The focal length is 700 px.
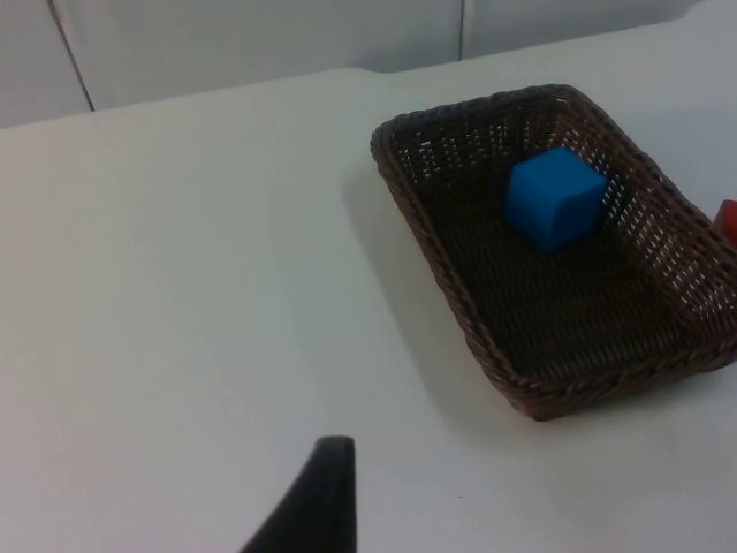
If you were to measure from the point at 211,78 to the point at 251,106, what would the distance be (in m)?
0.06

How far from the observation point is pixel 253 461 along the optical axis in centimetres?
45.4

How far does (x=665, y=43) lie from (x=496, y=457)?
0.55 metres

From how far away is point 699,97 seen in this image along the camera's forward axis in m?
0.70

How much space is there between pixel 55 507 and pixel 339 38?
20.93 inches

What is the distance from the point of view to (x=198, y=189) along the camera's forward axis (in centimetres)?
65.0

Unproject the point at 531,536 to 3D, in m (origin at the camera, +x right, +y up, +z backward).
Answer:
(0.091, -0.143, -0.411)

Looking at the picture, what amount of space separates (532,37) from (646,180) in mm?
350

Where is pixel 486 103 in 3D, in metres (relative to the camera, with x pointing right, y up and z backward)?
(0.095, 0.156, -0.594)

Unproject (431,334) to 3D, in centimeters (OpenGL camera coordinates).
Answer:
(4.3, -3.3, -51.6)

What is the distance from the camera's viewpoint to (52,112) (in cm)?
73.4

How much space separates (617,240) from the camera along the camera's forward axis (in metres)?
0.56

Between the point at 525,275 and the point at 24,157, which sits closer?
the point at 525,275

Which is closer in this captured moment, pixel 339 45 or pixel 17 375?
pixel 17 375

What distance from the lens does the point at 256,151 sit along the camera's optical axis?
685 mm

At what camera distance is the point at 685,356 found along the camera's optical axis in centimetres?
42.8

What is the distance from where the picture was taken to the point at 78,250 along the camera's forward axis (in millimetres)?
602

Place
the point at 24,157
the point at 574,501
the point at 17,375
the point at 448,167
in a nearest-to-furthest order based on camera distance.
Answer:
the point at 574,501 < the point at 17,375 < the point at 448,167 < the point at 24,157

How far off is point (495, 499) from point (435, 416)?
67 millimetres

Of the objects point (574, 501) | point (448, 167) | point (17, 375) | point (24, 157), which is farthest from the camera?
point (24, 157)

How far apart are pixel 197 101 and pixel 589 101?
0.40 metres

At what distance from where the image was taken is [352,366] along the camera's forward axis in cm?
50.0

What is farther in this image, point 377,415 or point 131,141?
point 131,141
